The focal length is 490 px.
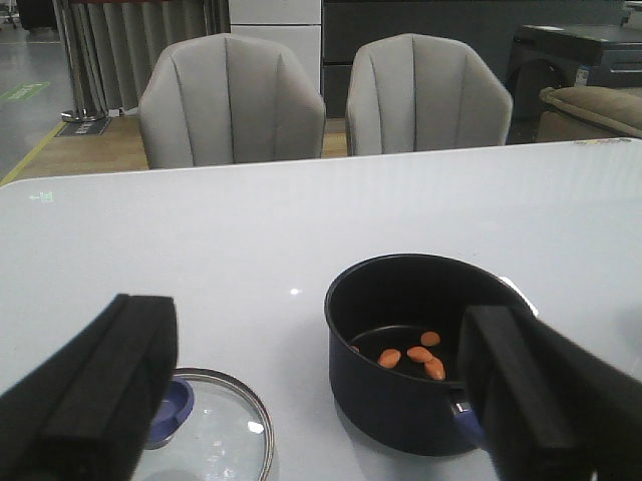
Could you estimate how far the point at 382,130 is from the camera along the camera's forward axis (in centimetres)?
140.8

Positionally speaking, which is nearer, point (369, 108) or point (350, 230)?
point (350, 230)

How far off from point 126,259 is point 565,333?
520 mm

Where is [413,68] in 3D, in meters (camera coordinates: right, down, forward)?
(0.265, -0.432, 1.424)

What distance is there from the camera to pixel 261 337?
0.502 meters

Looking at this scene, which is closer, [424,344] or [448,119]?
[424,344]

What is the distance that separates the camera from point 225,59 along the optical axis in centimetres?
134.3

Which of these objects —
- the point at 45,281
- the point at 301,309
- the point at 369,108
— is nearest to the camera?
the point at 301,309

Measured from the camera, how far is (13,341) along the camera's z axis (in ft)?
1.629

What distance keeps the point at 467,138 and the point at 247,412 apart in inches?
46.73

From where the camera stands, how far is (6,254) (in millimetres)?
640

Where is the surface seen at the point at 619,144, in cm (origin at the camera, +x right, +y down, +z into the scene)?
(62.5, -15.4, 104.3)

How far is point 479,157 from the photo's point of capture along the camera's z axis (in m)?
0.969

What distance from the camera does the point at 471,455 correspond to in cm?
38.4

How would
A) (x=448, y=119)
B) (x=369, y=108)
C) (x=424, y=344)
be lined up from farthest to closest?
(x=448, y=119) → (x=369, y=108) → (x=424, y=344)

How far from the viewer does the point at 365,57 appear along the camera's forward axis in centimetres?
135.8

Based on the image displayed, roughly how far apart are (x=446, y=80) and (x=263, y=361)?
1156mm

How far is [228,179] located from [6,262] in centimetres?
35.5

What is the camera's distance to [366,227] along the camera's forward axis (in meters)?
0.715

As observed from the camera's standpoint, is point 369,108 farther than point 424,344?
Yes

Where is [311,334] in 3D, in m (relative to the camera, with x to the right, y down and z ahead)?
(-0.011, 0.120, 0.507)

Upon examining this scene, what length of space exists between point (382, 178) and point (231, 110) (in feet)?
2.148

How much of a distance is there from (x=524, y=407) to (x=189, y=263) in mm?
584
